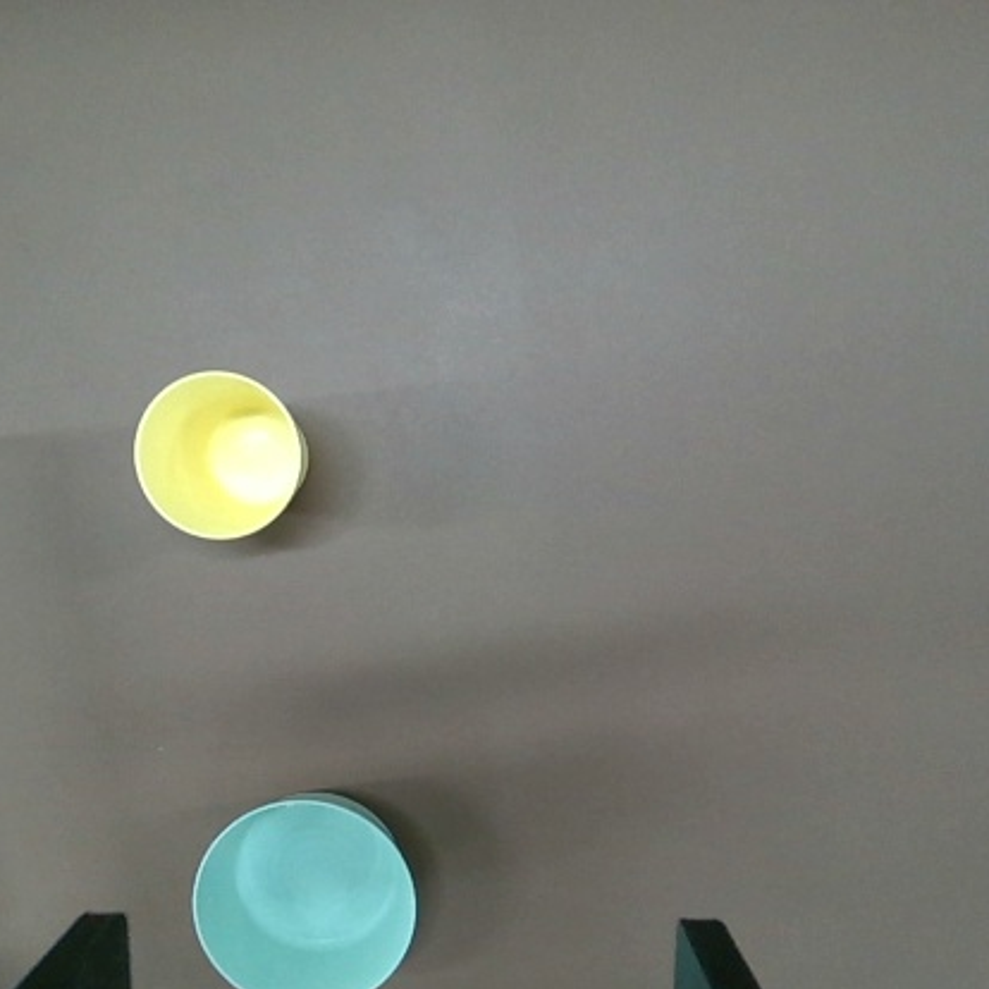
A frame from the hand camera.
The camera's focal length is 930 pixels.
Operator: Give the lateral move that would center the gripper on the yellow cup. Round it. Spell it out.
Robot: twelve centimetres left
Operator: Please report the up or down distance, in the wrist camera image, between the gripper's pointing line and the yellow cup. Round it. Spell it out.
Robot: ten centimetres up
